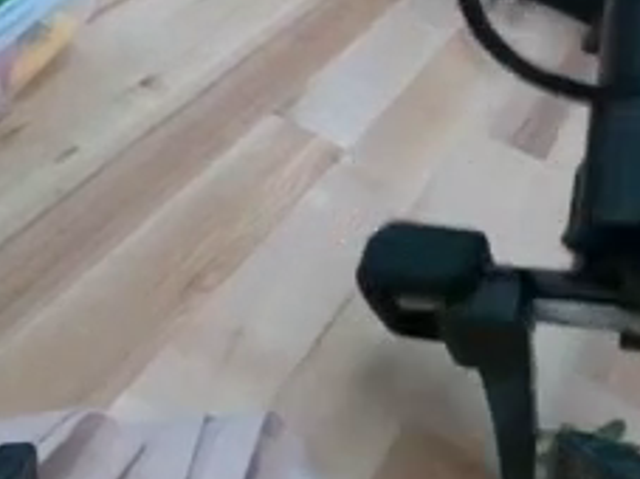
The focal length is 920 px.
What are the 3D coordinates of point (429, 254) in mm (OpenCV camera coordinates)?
(35, 6, 307)

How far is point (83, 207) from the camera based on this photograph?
37.6cm

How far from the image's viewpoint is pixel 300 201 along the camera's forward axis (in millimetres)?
426

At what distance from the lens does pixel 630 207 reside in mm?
280

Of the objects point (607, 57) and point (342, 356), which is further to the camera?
point (342, 356)

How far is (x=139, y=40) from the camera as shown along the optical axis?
0.493 meters

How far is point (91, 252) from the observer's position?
35.6cm

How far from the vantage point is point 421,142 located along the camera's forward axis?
499 mm

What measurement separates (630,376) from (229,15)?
0.980 feet

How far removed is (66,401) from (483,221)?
0.782 feet

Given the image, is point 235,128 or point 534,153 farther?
point 534,153

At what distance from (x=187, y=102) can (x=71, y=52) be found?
6.6 centimetres

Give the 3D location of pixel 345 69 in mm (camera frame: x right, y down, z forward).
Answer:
(12, -96, 535)

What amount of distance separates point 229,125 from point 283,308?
12.6 cm

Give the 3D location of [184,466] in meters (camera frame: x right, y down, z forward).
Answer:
(-0.041, 0.068, 0.267)

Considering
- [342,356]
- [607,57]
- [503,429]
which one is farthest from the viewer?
[342,356]

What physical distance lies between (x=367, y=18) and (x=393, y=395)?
0.317 meters

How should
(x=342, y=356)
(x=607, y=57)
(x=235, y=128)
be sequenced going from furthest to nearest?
(x=235, y=128) → (x=342, y=356) → (x=607, y=57)

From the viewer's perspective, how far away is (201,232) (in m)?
0.386

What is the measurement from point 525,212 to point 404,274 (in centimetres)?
18.6

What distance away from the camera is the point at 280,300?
0.369 metres

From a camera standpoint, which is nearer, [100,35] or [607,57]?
[607,57]

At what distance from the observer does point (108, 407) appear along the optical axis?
30.1cm
